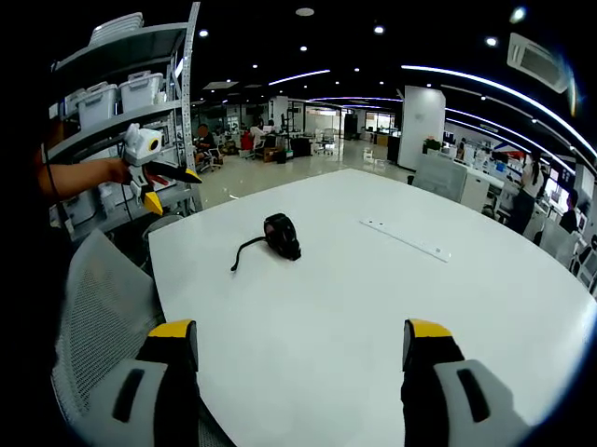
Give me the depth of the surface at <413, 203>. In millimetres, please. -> 760mm.
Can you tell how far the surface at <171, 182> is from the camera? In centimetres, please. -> 106.9cm.
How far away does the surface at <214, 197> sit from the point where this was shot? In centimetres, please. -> 281.7cm.
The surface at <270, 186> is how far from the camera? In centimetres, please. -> 318.6cm.
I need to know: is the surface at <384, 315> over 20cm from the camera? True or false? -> True.
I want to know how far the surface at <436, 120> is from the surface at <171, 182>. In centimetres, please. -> 576.8cm.
